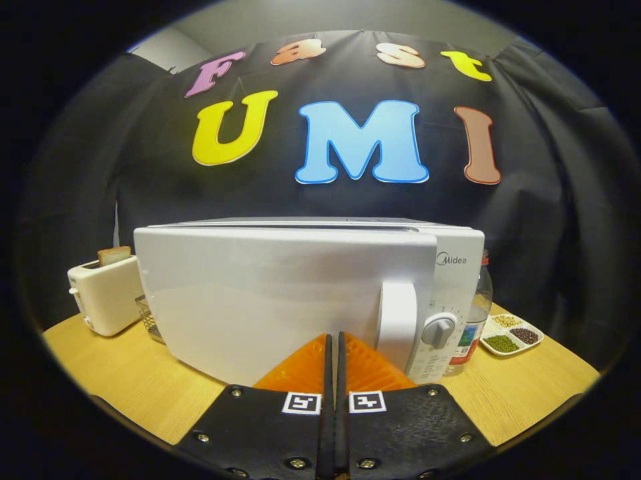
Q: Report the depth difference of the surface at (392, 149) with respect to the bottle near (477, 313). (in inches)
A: 11.3 inches
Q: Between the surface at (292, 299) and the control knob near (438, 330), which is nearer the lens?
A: The surface at (292, 299)
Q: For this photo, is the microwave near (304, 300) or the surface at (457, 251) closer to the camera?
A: The microwave near (304, 300)
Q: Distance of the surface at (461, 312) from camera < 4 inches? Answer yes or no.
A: No
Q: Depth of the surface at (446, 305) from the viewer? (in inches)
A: 6.8 inches
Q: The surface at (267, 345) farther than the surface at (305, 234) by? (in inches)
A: 0.9 inches
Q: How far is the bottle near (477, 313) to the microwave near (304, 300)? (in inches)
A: 8.4 inches
